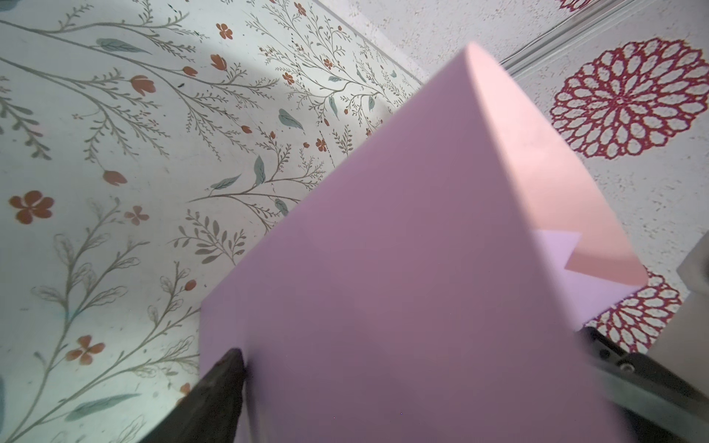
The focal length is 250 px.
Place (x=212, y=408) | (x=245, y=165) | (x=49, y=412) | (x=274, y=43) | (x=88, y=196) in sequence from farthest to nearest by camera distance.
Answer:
(x=274, y=43), (x=245, y=165), (x=88, y=196), (x=49, y=412), (x=212, y=408)

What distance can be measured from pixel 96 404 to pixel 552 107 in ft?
2.69

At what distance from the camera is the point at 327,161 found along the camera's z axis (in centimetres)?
28.5

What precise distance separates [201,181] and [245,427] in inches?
6.26

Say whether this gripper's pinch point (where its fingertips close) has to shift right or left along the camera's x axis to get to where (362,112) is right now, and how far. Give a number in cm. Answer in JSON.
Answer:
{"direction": "right", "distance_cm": 3.5}

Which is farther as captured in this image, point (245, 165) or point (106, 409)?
point (245, 165)

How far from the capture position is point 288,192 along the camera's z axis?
0.24m

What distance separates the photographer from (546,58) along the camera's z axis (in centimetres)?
55.2

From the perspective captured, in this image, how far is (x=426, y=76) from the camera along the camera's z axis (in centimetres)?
58.9

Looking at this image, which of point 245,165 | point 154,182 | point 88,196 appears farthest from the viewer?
point 245,165

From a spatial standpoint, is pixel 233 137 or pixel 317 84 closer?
pixel 233 137

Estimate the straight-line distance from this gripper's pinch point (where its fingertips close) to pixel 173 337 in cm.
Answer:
12.2

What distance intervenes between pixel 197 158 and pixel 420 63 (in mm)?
550

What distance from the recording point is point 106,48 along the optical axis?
0.18 m

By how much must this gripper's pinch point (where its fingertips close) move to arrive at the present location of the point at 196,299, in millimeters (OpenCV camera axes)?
(-96, 1, 75)

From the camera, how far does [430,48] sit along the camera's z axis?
1.738ft

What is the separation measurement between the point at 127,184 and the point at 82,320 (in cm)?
7.9

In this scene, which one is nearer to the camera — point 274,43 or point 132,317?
point 132,317

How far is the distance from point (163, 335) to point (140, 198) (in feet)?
0.28

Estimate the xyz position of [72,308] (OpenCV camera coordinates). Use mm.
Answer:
(-143, 45, 134)

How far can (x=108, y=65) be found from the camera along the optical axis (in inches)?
6.84

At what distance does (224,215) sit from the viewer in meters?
0.20

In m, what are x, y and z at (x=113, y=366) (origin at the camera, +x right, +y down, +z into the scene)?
(-0.124, 0.077, 0.138)

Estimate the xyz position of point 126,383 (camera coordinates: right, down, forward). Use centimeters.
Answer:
(-11.8, 8.6, 13.9)

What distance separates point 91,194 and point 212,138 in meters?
0.09

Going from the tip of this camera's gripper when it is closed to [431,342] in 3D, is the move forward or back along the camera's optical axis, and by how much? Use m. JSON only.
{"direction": "back", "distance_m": 0.040}

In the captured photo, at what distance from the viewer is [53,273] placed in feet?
0.43
